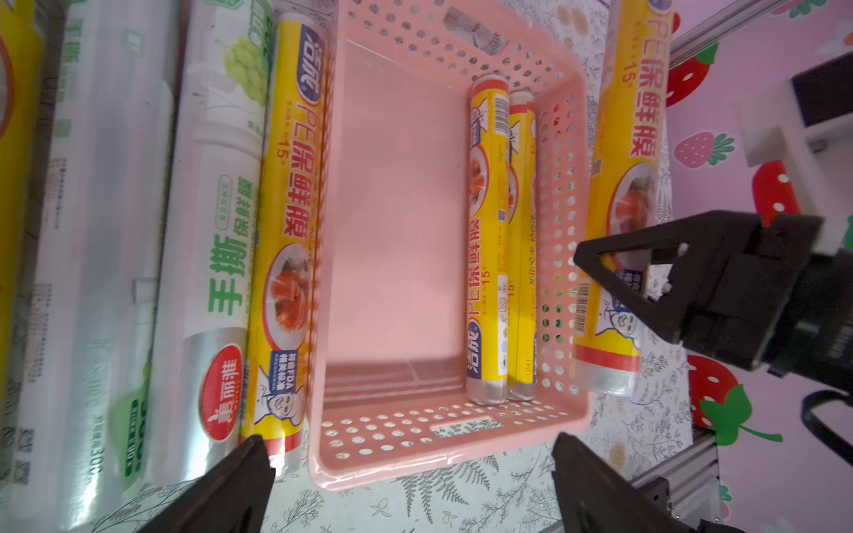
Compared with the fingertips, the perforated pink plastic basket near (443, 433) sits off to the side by 1.9 cm right.
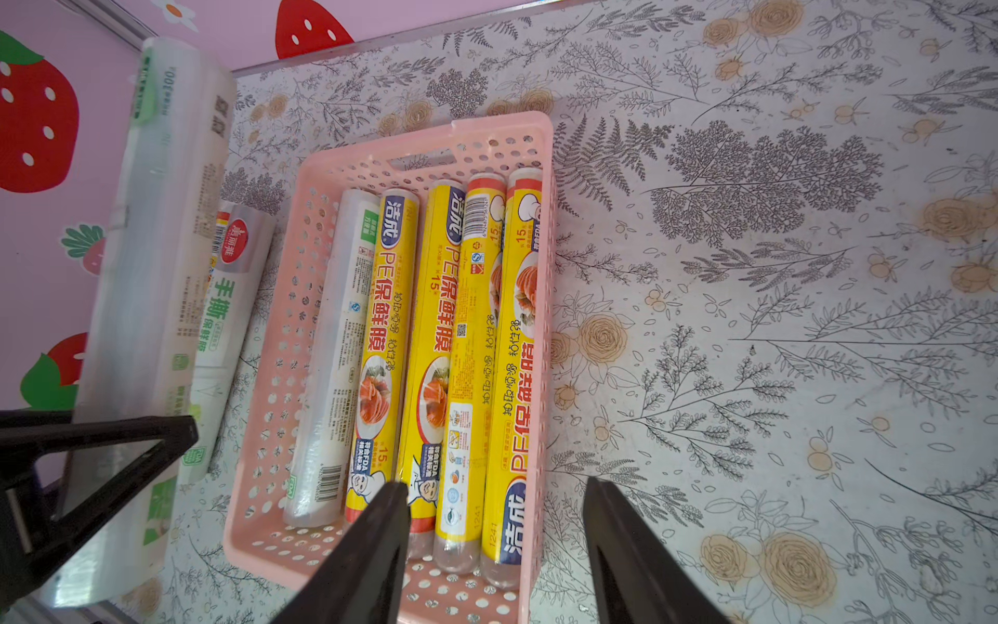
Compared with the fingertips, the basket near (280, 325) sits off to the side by 20.3 cm left.
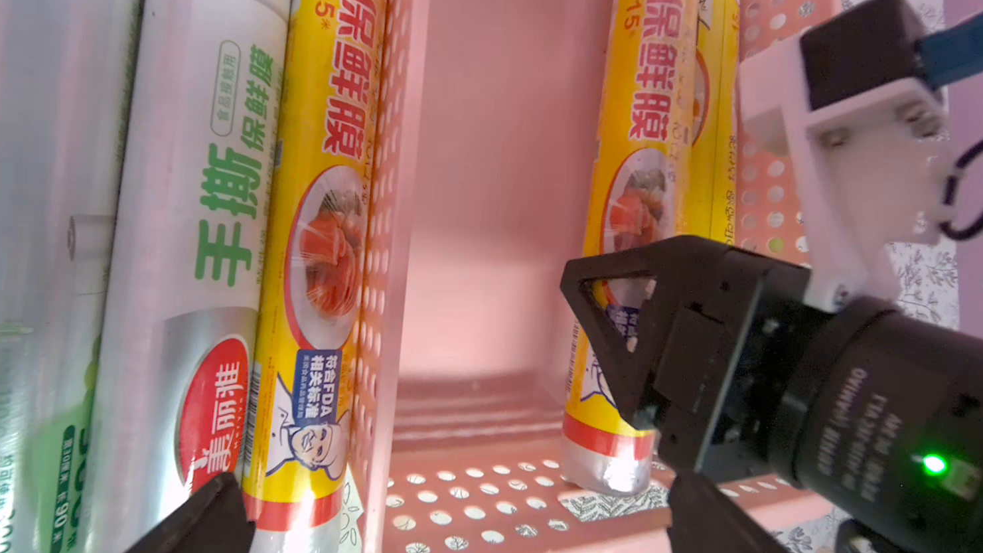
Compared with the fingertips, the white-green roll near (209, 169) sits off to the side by 8.8 cm left.
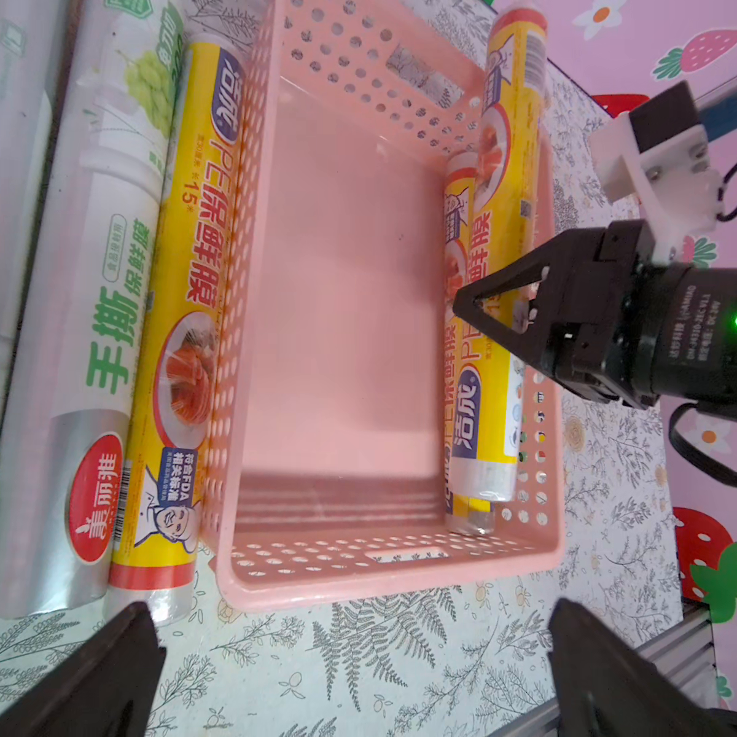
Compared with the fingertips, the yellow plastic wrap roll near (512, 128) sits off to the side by 10.2 cm right.
